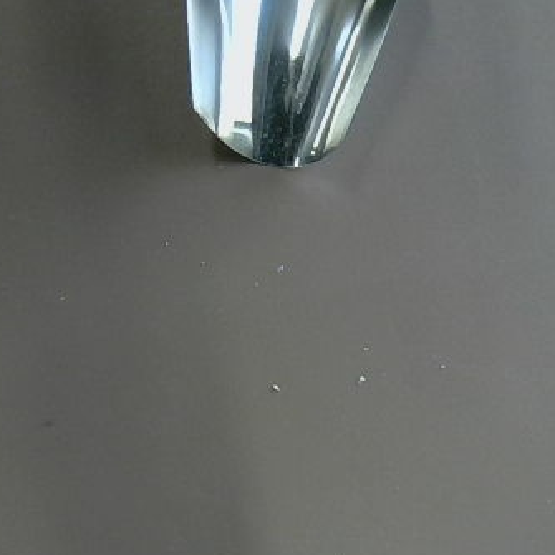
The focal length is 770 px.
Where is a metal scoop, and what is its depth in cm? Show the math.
Position in the image: (285, 30)
Endpoints: (191, 62), (373, 62)
Apparent size = 373 - 191 = 182 px
Actual size ≈ 7.8 cm
Depth = focal length · actual size / apparent size = 770 · 7.8 / 182 = 33.0 cm
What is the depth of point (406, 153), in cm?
35.0
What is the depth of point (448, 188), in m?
0.350
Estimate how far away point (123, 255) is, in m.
0.351
